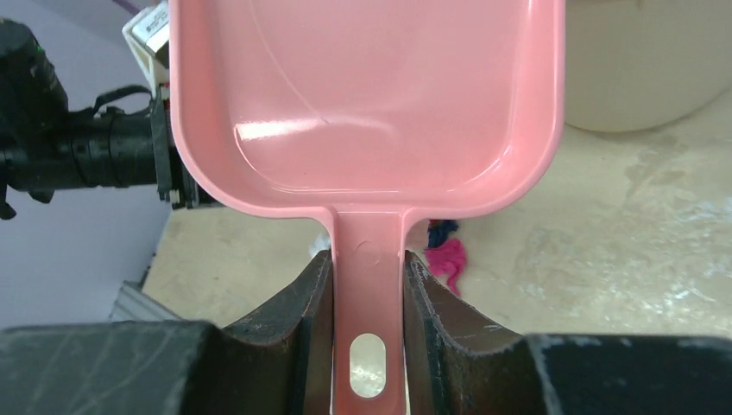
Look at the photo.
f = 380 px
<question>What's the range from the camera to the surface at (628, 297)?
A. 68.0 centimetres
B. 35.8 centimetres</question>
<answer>B.</answer>
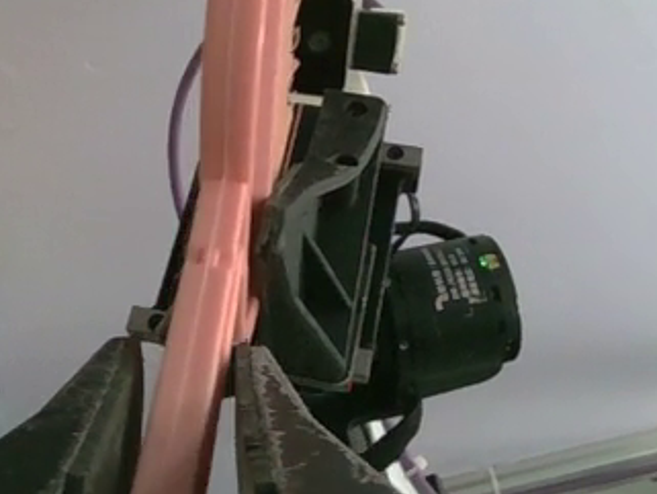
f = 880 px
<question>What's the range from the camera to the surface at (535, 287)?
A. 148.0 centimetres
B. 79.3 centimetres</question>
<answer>B.</answer>
